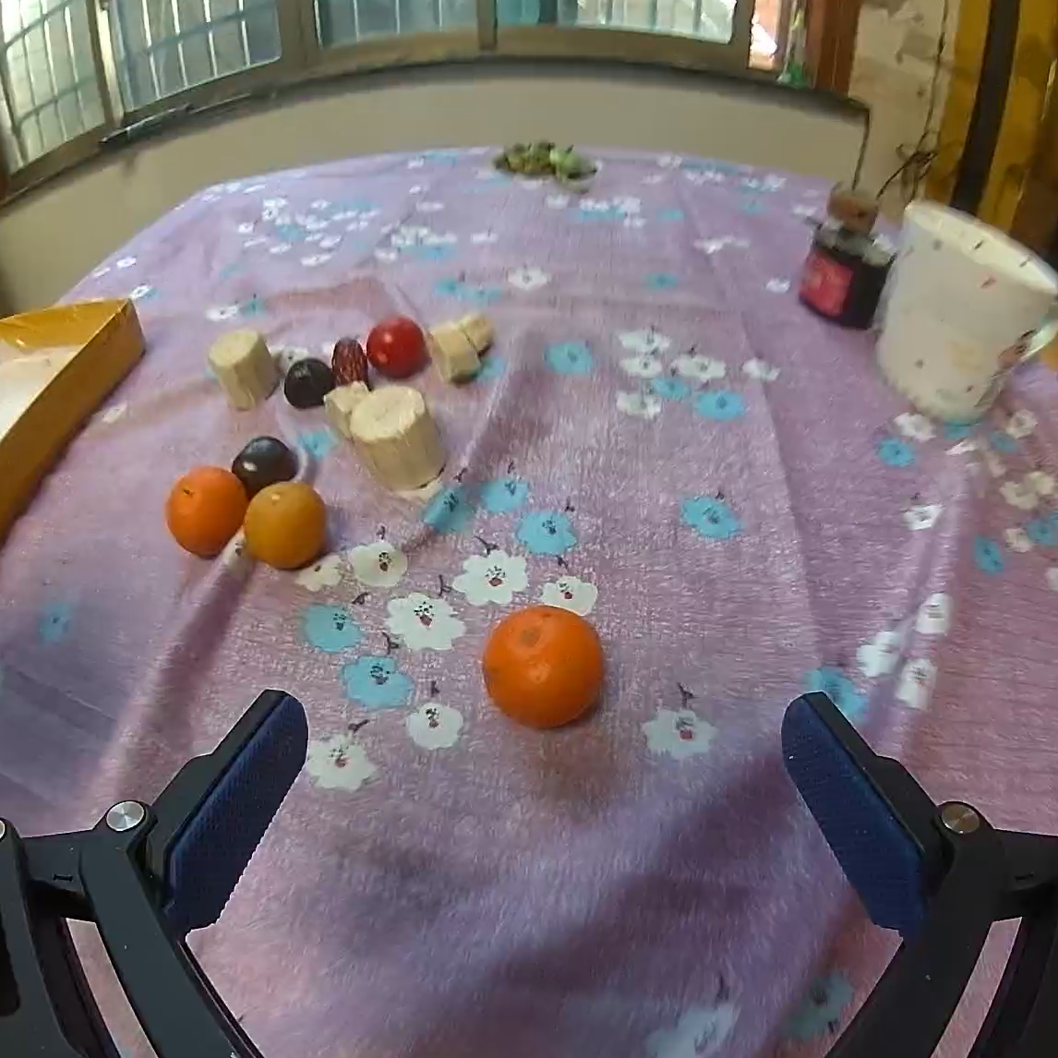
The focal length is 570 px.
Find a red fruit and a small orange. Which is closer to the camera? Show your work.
Red fruit: pixel (394, 345), depth ≈ 25.6 cm
Small orange: pixel (543, 657), depth ≈ 14.9 cm
Depths: 14.9 < 25.6
Closer to the camera: small orange
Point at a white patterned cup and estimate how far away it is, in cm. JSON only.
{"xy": [968, 304], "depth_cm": 20.5}
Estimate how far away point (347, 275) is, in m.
0.35
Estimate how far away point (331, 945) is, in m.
0.12
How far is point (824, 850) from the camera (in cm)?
12.9
